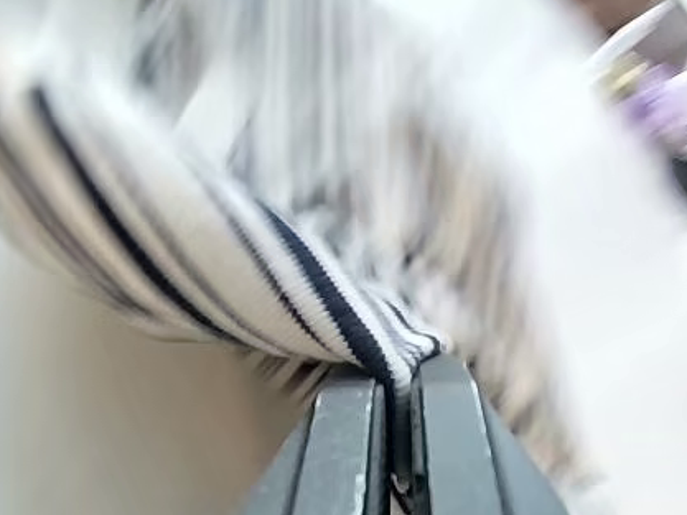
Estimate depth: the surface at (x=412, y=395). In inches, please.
2.9 inches or so.
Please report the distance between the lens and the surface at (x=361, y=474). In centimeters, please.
Maybe 6.1 centimeters.
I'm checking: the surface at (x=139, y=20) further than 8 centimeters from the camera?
Yes.
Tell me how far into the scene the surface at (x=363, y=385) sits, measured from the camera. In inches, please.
About 3.0 inches.
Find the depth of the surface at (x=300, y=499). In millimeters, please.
It's 59 millimeters away.
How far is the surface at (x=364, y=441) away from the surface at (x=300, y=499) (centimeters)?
The distance is about 1.1 centimeters.
